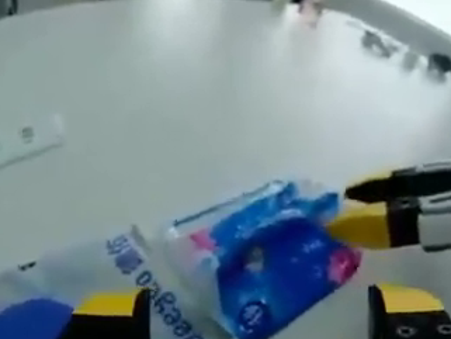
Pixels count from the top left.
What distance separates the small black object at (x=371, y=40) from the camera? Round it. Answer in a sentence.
The camera sees the small black object at (x=371, y=40) at a depth of 100 cm.
